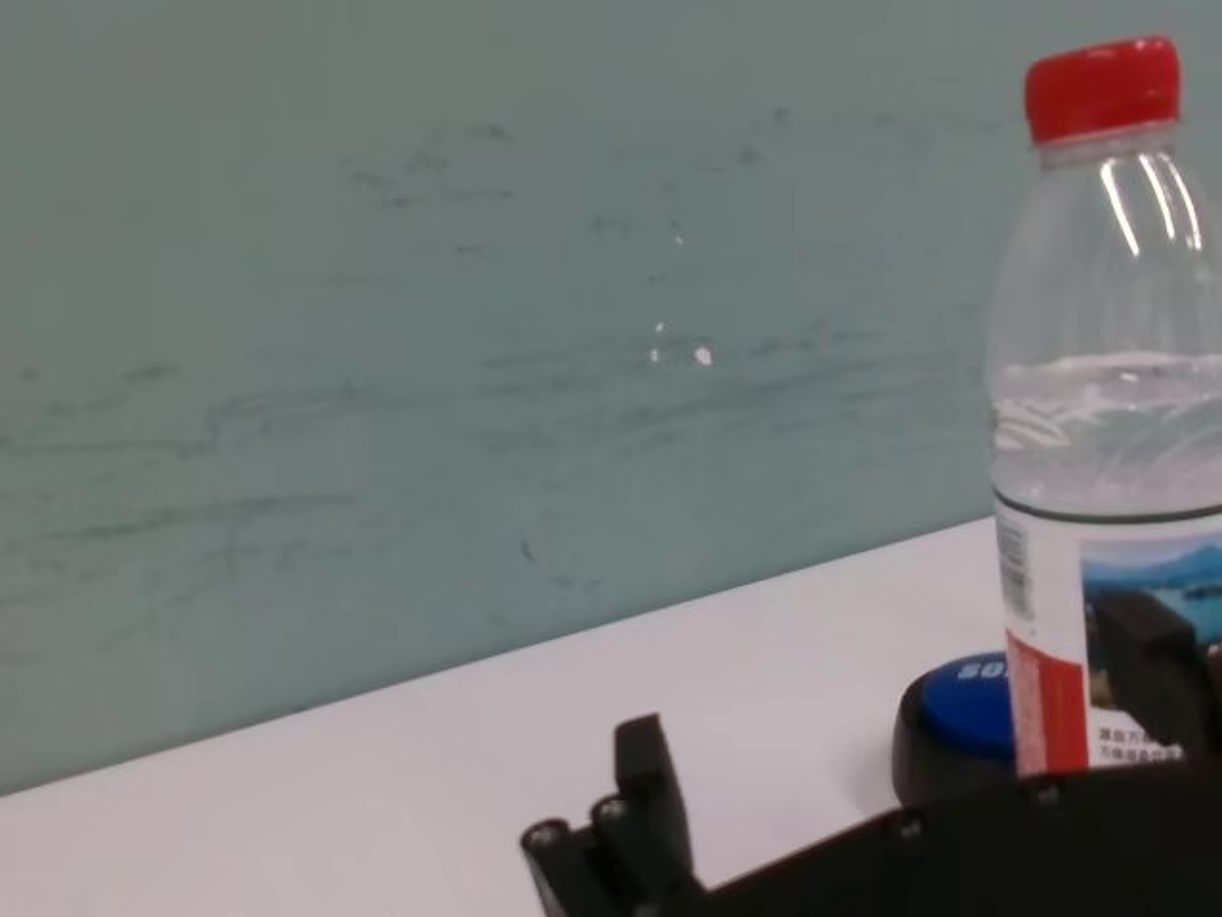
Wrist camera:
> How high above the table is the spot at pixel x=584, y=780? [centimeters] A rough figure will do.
0
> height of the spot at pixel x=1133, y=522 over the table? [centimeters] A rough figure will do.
13
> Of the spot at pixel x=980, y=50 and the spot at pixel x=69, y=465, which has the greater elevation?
spot at pixel x=980, y=50
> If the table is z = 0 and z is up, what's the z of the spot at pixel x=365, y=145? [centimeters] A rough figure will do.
24
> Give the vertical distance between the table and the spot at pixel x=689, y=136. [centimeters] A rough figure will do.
23
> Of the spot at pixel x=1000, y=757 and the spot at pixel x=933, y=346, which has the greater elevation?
spot at pixel x=933, y=346
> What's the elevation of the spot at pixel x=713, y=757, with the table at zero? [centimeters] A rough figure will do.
0
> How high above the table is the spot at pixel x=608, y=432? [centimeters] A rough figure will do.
9
